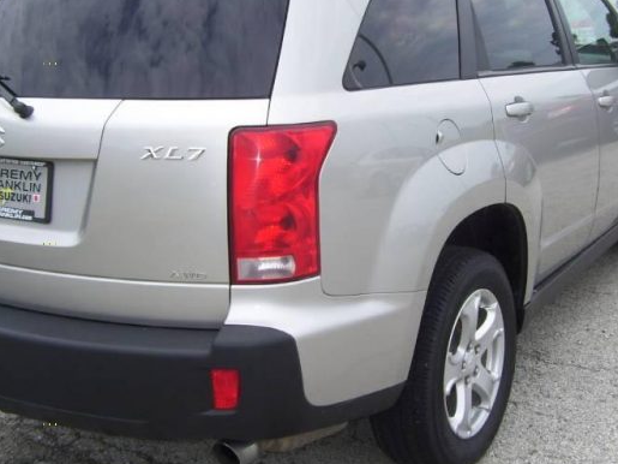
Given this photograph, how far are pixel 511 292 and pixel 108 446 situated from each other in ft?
5.30

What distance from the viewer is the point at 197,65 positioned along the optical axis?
249 centimetres

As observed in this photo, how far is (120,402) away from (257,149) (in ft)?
2.59

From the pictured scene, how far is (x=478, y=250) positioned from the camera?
319 centimetres

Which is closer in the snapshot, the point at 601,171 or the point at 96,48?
the point at 96,48

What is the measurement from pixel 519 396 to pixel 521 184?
0.98m

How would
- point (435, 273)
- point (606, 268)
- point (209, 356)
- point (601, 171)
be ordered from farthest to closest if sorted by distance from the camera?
point (606, 268), point (601, 171), point (435, 273), point (209, 356)

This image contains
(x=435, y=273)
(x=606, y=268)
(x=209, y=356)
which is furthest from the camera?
(x=606, y=268)

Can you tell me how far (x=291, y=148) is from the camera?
2.42 metres

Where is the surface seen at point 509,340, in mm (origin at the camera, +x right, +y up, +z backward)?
(742, -401, -3399)

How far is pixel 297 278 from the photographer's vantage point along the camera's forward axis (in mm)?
2472

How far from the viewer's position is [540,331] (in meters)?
4.52

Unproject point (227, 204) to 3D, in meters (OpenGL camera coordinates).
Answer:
(-0.22, 0.07, -2.41)

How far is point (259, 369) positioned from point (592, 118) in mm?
2329

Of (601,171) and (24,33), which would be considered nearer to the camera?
(24,33)

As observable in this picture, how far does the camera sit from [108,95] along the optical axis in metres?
2.54

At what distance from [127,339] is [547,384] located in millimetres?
2120

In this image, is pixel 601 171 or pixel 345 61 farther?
pixel 601 171

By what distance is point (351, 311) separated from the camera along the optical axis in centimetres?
257

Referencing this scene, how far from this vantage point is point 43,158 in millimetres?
2565

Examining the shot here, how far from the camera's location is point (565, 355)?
4.22 m

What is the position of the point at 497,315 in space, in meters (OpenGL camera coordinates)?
(0.68, -0.30, -3.30)

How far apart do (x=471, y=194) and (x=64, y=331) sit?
1.36 metres
